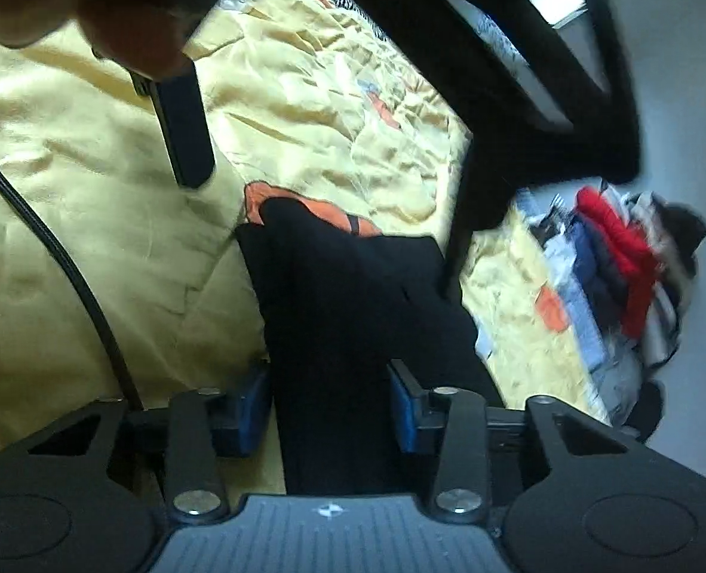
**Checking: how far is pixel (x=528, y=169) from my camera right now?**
approx. 8.6 cm

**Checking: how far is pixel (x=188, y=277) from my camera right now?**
approx. 15.2 cm

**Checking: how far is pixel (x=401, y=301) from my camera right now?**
approx. 22.7 cm

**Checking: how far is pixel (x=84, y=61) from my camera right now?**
approx. 14.9 cm

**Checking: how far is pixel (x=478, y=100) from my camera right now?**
approx. 8.4 cm

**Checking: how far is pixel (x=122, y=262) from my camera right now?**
approx. 13.1 cm

